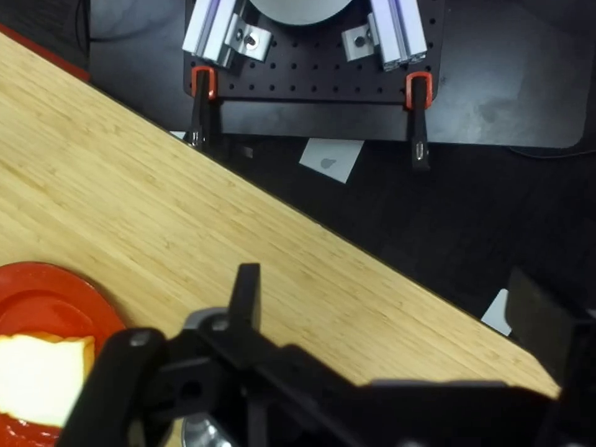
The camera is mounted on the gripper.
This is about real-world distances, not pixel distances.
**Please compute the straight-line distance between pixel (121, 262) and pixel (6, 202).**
156 millimeters.

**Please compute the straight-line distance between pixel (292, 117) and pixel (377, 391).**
477 millimeters.

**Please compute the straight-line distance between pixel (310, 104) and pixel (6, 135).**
345 millimeters.

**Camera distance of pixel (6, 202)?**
527 millimeters.

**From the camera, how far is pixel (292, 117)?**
532 millimeters.

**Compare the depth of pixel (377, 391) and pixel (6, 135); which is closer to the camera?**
Pixel (377, 391).

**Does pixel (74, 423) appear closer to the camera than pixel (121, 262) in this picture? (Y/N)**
Y.

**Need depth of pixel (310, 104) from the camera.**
527 millimeters.

